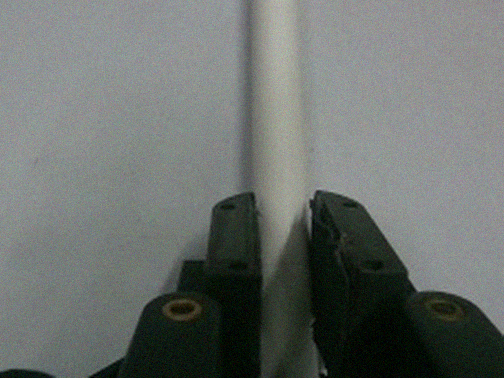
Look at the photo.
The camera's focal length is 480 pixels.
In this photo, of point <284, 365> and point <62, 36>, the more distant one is point <62, 36>.
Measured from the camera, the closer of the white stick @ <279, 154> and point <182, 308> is point <182, 308>.
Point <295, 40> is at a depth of 13.6 centimetres.
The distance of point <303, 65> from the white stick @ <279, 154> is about 4.2 centimetres.
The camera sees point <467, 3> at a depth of 14.4 centimetres.
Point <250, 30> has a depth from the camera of 14.0 centimetres.
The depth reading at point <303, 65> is 13.6 centimetres.
